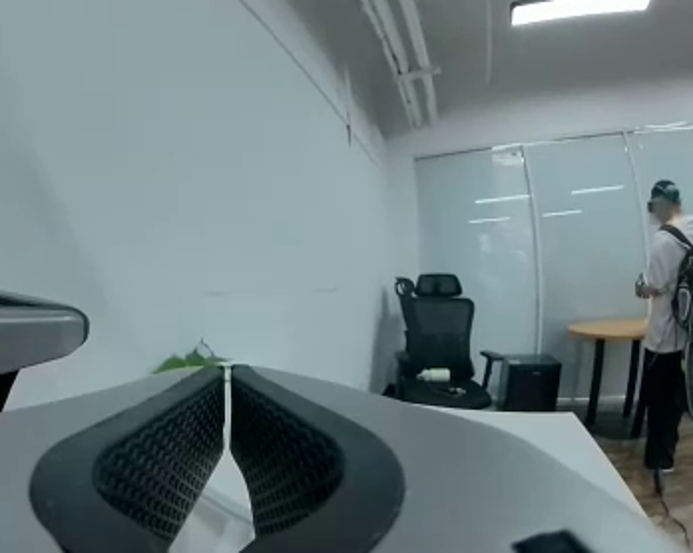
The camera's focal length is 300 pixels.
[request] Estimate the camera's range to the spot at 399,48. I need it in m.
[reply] About 1.817 metres from the camera.
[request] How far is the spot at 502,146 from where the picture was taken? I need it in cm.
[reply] 277.6 centimetres from the camera.
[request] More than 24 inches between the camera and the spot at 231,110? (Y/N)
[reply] Y.
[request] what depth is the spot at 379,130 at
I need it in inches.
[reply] Estimated at 114.1 inches.
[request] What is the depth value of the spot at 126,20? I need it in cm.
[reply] 40.7 centimetres, roughly.
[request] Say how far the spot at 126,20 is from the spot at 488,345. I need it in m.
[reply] Approximately 3.244 metres.
